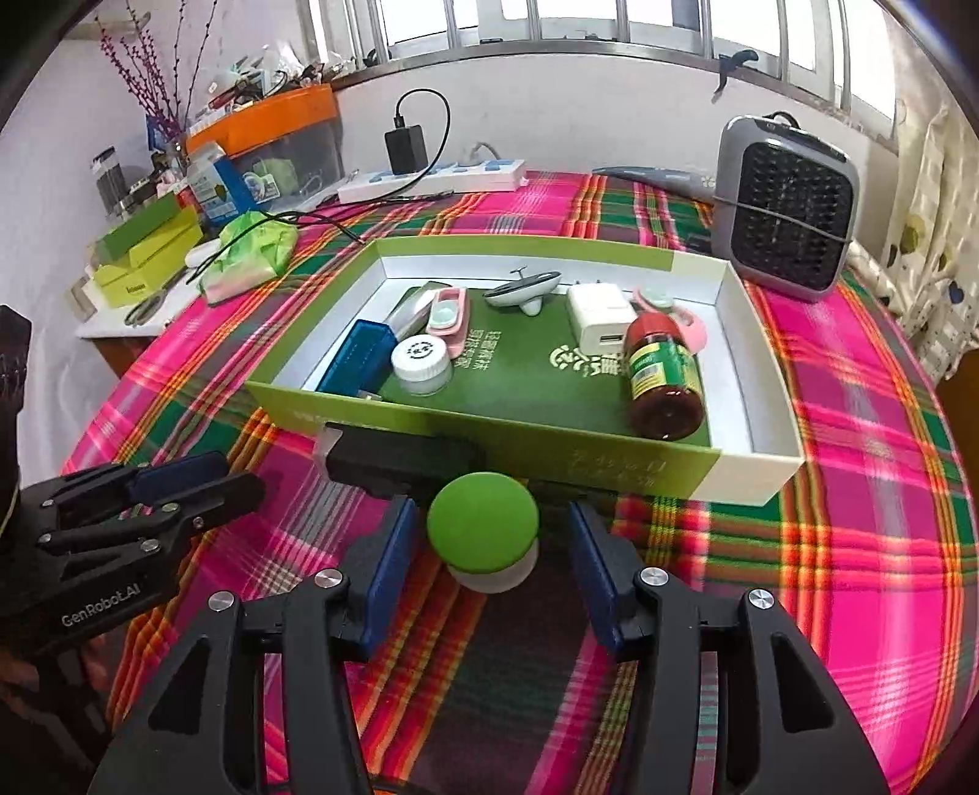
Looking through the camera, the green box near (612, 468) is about 127 mm away.
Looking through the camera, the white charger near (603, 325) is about 174 mm away.
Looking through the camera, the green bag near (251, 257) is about 283 mm away.
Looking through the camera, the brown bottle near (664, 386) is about 131 mm away.
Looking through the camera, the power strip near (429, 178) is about 397 mm away.
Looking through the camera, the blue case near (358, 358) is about 174 mm away.
